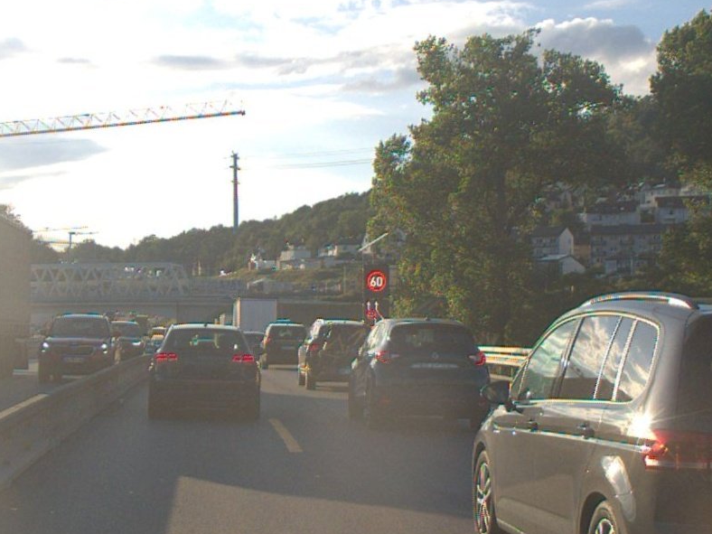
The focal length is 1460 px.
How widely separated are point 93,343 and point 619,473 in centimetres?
3081

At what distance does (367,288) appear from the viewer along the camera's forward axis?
7609 centimetres

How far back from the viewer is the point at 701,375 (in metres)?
6.12

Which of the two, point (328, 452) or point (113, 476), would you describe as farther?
point (328, 452)

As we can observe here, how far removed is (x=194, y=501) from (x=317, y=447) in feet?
18.1

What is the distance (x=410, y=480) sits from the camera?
1410 centimetres

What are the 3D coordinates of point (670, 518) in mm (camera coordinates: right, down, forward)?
(1321, 1009, 6265)

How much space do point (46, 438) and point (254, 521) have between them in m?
5.43

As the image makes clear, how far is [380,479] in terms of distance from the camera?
13932 millimetres

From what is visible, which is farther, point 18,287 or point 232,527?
point 18,287

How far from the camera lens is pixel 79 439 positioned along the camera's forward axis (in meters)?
17.6

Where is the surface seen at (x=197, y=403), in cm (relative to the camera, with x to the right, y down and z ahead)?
(-227, 187, 2080)

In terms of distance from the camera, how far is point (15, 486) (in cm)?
1261

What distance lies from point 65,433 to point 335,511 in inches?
257

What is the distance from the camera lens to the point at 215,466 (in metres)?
14.7

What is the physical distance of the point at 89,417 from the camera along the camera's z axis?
2010 cm

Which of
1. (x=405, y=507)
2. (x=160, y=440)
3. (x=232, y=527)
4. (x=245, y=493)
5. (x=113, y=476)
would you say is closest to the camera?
(x=232, y=527)

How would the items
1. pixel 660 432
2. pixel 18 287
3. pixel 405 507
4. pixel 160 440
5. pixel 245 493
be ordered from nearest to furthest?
1. pixel 660 432
2. pixel 405 507
3. pixel 245 493
4. pixel 160 440
5. pixel 18 287

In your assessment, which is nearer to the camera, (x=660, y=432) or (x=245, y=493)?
(x=660, y=432)

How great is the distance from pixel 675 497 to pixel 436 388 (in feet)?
45.6

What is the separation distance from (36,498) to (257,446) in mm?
5634

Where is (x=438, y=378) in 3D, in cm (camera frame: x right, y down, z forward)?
(112, 145, 2011)

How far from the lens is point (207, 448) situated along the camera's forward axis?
16.9 m
